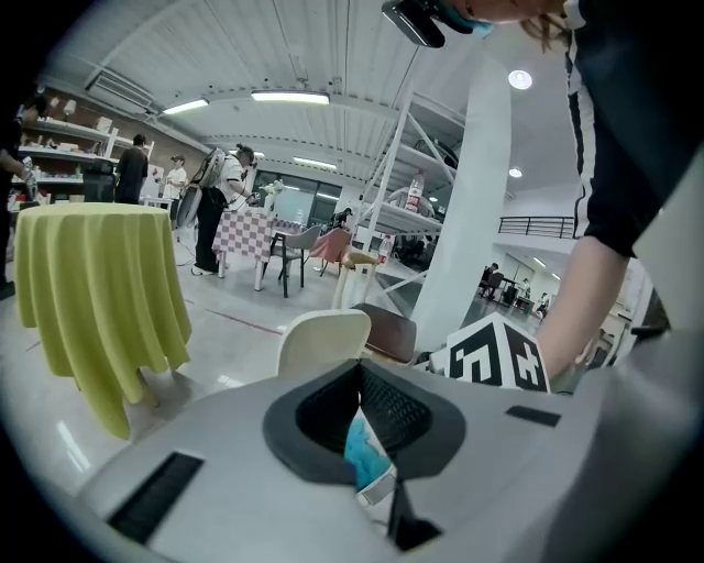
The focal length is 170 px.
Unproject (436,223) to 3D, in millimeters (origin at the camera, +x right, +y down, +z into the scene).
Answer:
(560, -372, 1040)

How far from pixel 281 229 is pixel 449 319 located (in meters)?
1.731

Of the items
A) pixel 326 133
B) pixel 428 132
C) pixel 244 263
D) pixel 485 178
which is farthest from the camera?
pixel 326 133

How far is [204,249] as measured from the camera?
1506mm

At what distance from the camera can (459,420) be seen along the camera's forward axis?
53 mm

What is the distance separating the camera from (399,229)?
1.819 m

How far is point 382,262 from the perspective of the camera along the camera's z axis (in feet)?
3.771

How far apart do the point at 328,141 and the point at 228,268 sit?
3.562 metres

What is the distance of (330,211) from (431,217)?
3.920 meters

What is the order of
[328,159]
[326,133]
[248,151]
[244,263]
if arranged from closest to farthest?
1. [248,151]
2. [244,263]
3. [326,133]
4. [328,159]

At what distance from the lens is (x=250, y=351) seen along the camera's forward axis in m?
0.859

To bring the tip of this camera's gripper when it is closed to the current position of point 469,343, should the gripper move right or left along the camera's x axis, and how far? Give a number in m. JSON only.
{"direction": "right", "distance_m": 0.087}

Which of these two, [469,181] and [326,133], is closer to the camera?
[469,181]

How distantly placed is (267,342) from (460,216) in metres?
1.435

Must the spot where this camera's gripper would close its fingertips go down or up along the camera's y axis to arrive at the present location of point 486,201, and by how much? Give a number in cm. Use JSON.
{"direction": "up", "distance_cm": 50.4}

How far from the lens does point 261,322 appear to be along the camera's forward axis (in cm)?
115.2

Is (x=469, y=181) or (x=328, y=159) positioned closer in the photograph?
(x=469, y=181)

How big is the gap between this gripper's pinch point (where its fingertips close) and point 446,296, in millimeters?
982

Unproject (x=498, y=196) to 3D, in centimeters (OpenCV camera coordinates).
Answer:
(87.0, -49.3, 75.4)

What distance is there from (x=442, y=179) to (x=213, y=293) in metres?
2.225

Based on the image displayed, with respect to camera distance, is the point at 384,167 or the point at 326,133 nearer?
the point at 384,167

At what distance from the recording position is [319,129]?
280.2 cm

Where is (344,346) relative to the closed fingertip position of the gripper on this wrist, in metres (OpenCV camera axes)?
(-0.028, 0.106, 0.260)

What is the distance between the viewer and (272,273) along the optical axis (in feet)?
7.279

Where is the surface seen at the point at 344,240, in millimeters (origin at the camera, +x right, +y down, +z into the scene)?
(-148, -642, 2766)

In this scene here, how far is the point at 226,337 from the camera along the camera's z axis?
0.880 metres

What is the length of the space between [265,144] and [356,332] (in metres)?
5.292
